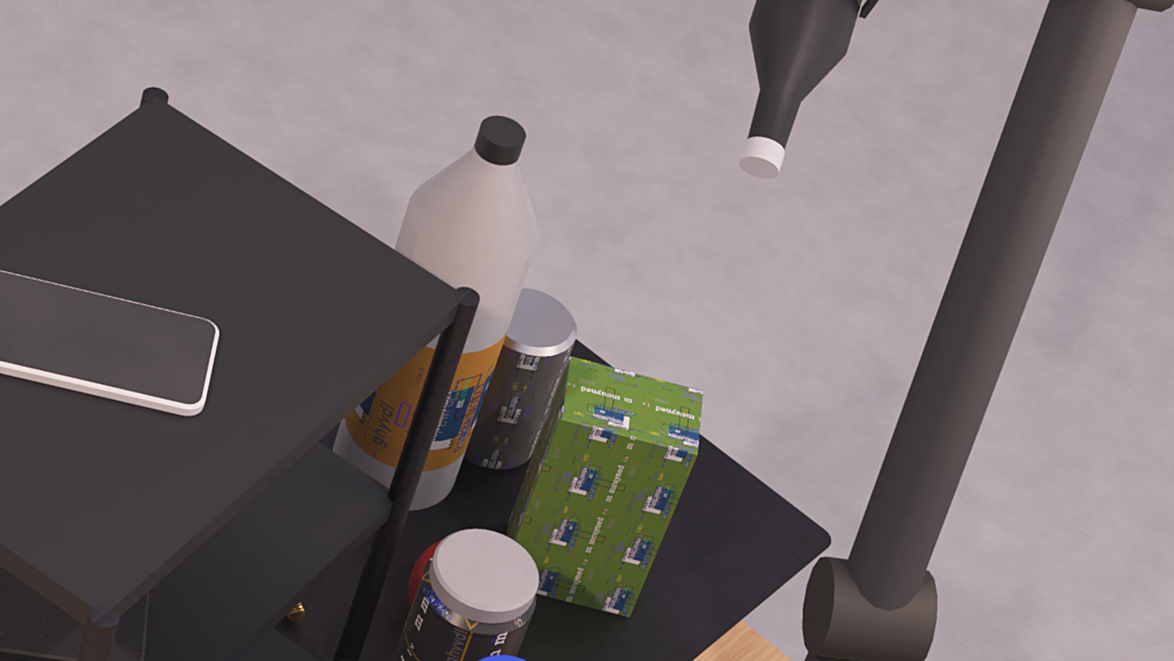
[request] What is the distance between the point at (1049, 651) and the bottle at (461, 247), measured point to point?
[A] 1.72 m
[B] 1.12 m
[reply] [A] 1.72 m
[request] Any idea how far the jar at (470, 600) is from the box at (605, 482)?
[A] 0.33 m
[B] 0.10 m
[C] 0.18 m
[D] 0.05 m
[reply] [C] 0.18 m
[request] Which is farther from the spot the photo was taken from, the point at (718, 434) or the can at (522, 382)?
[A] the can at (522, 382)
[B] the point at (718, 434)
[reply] [B] the point at (718, 434)
